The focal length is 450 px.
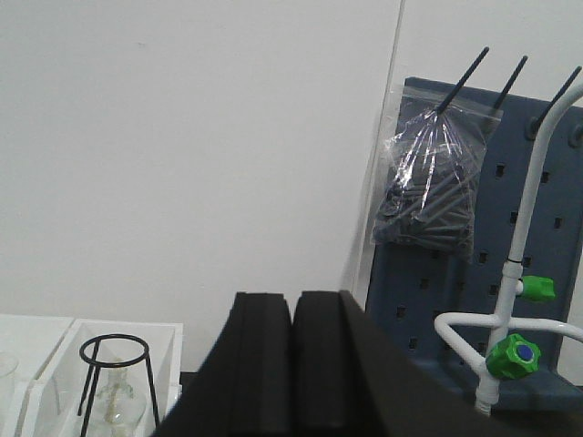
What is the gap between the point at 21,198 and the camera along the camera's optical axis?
2.265 ft

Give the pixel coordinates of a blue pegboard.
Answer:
(528, 228)

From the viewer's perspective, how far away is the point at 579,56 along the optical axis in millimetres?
821

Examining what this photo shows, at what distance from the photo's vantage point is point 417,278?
2.631 ft

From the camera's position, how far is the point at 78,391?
0.607m

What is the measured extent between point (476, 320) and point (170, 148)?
54.2cm

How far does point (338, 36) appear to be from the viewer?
0.739 meters

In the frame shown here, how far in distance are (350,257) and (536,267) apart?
35.4 cm

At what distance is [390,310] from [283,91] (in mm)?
426

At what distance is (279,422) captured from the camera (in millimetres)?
70

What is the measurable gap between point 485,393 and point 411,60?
522 mm

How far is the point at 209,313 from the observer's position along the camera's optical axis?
773 millimetres

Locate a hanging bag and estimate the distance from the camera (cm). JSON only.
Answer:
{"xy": [436, 187], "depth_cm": 72.6}

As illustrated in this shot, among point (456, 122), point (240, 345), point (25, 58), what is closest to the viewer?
point (240, 345)

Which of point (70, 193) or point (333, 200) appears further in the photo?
point (333, 200)

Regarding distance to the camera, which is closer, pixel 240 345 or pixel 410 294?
pixel 240 345

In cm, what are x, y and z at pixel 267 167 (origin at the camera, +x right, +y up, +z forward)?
(-4.1, 6.1, 75.2)

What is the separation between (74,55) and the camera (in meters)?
0.673

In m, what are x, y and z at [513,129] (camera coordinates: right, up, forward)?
(0.385, 0.131, 0.789)
